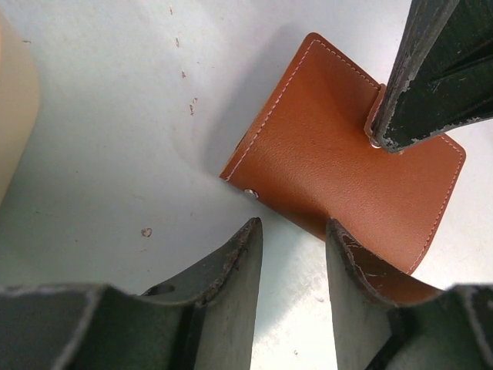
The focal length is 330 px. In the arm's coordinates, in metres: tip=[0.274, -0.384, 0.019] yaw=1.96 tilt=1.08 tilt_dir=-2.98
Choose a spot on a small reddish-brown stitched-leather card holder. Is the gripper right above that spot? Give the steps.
Small reddish-brown stitched-leather card holder: pixel (305, 159)
Going straight down, the gripper lands at: (292, 225)
Offset right in the picture: about 0.002 m
Offset up in the picture: about 0.028 m
Picture right, in the arm's axes = (cos(yaw), sin(yaw)) = (cos(1.96), sin(1.96)) = (-0.379, 0.925)
Picture up, in the arm's axes = (-sin(yaw), cos(yaw)) = (-0.925, -0.379)
Move = offset right * picture right + offset up * picture up = 0.002 * (-0.379, 0.925) + 0.028 * (-0.925, -0.379) = (-0.027, -0.009) m
Target = tip + move = (0.274, -0.384) + (-0.027, -0.009) = (0.247, -0.393) m
Distance to move = sqrt((-0.027)^2 + (-0.009)^2) = 0.028 m
Lined up (within 0.02 m)? 0.028 >= 0.02, so no
